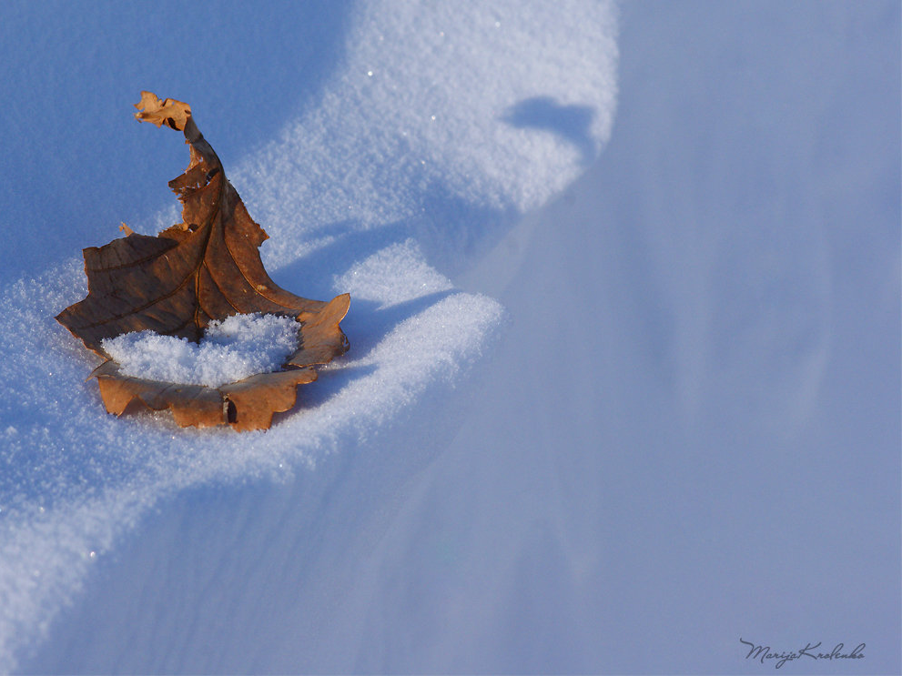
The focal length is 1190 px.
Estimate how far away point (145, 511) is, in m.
0.277
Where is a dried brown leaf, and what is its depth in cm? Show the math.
Pixel: (197, 295)
Edge pixels: (142, 95), (243, 429)
Apparent span = √((243 − 142)² + (429 − 95)²) = 349 px
Physical span ≈ 10.0 cm
Distance from the camera = focal length × physical span / apparent span = 1190 × 10.0 / 349 = 34.1 cm
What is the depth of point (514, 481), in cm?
36.5
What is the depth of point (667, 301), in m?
0.413
